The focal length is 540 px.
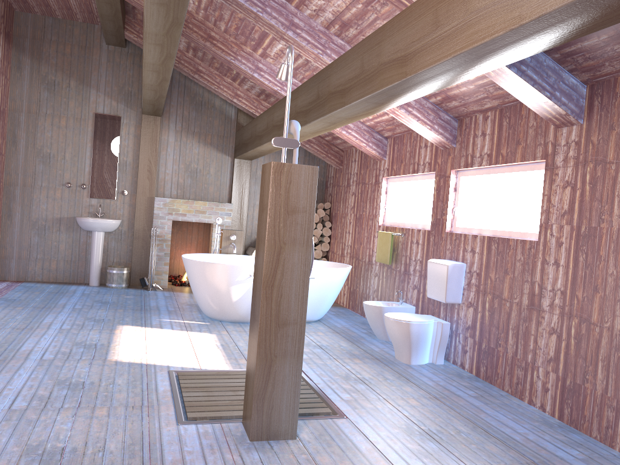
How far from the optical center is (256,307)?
2907 mm

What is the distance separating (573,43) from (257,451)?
293 centimetres

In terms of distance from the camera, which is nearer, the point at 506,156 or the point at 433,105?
the point at 506,156

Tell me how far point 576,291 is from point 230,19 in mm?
4059

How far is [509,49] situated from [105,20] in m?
5.69

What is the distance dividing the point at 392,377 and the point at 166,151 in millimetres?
5134

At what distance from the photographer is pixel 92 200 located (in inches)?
299

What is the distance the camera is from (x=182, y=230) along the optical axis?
9.15 meters

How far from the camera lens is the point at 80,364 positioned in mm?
3895

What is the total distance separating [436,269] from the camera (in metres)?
4.81

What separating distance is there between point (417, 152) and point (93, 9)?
4.58 m

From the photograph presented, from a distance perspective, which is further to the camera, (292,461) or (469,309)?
(469,309)

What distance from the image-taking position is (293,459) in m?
2.67

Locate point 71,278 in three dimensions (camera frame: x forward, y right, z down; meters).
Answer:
(7.57, -3.36, 0.64)

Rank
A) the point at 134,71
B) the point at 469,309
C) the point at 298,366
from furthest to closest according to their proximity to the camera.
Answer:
the point at 134,71 → the point at 469,309 → the point at 298,366

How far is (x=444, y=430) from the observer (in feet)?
10.5

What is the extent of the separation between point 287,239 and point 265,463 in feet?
3.64

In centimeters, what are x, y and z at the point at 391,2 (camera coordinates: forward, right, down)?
(330, 50, -141)

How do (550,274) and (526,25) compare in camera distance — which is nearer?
(526,25)

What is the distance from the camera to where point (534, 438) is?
10.5 ft

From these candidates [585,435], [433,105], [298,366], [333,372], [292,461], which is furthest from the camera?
[433,105]

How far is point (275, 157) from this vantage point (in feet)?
27.5

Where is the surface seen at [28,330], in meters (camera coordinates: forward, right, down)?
(4.76, -2.49, 0.87)
